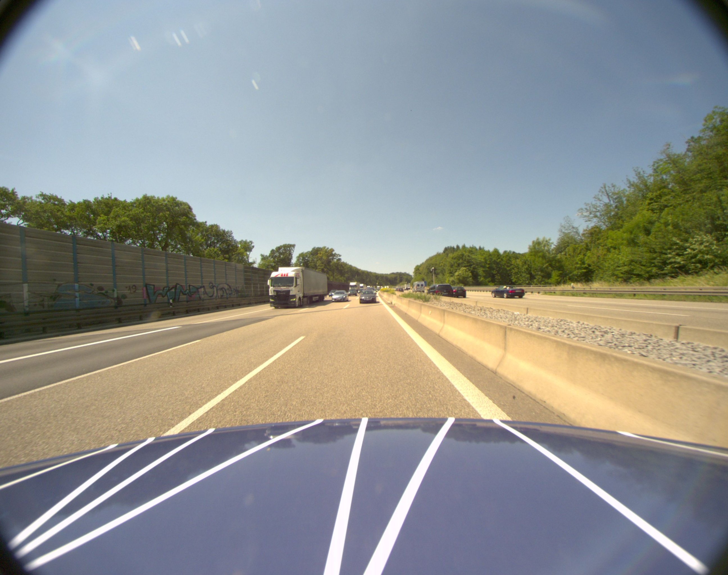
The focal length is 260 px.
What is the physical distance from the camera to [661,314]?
36.7 feet

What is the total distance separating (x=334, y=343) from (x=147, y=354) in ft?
17.4

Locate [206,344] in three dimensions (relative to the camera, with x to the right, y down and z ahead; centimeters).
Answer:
(-528, 179, 848)

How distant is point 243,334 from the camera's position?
10329 mm

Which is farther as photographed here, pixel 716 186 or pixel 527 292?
pixel 716 186

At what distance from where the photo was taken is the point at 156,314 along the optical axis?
1670 cm

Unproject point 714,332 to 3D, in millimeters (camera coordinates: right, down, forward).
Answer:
(10031, 1191, 7339)

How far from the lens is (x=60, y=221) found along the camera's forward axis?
1373 inches

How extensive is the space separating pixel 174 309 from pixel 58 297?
5.82 metres

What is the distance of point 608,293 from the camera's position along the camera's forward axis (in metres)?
22.1

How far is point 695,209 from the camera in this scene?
22.5 meters

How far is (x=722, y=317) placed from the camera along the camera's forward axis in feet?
32.1

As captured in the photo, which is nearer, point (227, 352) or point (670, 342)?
point (670, 342)

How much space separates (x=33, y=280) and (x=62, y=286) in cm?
114

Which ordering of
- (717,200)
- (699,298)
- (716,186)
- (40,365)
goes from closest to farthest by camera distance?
(40,365) → (699,298) → (717,200) → (716,186)

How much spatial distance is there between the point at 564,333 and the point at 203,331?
12893 millimetres

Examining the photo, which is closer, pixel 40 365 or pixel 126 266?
pixel 40 365

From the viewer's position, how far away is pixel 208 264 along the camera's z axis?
81.1ft

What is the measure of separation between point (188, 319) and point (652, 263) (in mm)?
39795

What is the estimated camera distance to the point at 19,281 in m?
11.4

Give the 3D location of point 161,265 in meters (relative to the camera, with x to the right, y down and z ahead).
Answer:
(-15.30, -1.86, 19.17)

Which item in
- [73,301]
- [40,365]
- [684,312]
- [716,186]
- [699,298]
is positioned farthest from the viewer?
[716,186]

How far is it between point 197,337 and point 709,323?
18.4 metres
